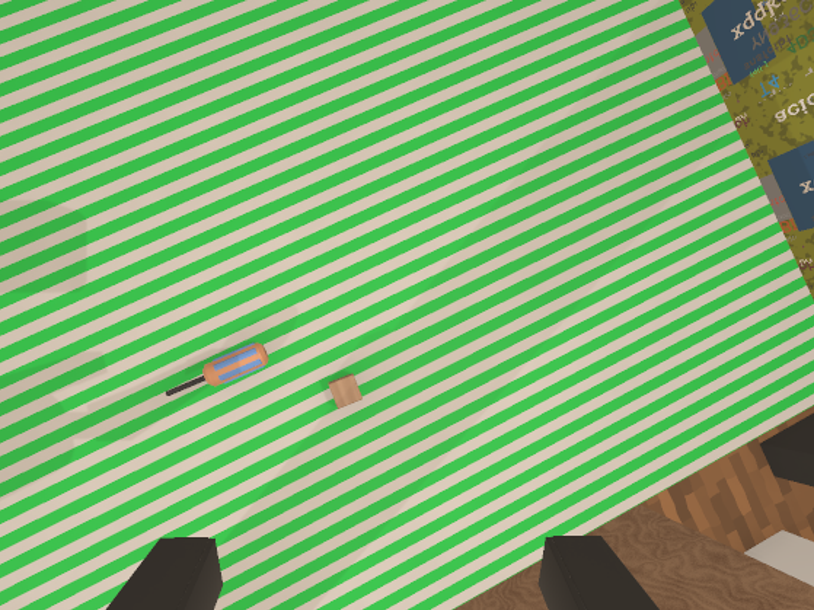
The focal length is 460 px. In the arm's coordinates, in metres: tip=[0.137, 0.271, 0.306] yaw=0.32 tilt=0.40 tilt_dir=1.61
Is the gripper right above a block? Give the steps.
Block: at (345, 390)
Going straight down, the gripper lands at: (338, 405)
Error right in the picture: about 0.006 m
Error up in the picture: about 0.014 m
Picture right, in the arm's axes = (cos(yaw), sin(yaw)) = (cos(0.32), sin(0.32)) = (0.949, 0.315)
Picture up, in the arm's axes = (-sin(yaw), cos(yaw)) = (-0.315, 0.949)
Move = error right * picture right + error up * picture up = 0.006 * (0.949, 0.315) + 0.014 * (-0.315, 0.949) = (0.001, 0.015) m
Goal = tip + move = (0.137, 0.271) + (0.001, 0.015) = (0.138, 0.286) m
Length of the move = sqrt(0.001^2 + 0.015^2) = 0.015 m
Lined up (within 0.02 m)? 0.015 < 0.02, so yes
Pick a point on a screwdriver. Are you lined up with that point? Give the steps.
Screwdriver: at (229, 367)
Going straight down, the gripper lands at: (338, 405)
Error right in the picture: about -0.081 m
Error up in the picture: about 0.033 m
Picture right, in the arm's axes = (cos(yaw), sin(yaw)) = (cos(0.32), sin(0.32)) = (0.949, 0.315)
Picture up, in the arm's axes = (-sin(yaw), cos(yaw)) = (-0.315, 0.949)
Move = error right * picture right + error up * picture up = -0.081 * (0.949, 0.315) + 0.033 * (-0.315, 0.949) = (-0.087, 0.006) m
Goal = tip + move = (0.137, 0.271) + (-0.087, 0.006) = (0.050, 0.277) m
Length of the move = sqrt((-0.087)^2 + 0.006^2) = 0.087 m
Lined up (within 0.02 m)? 0.087 >= 0.02, so no
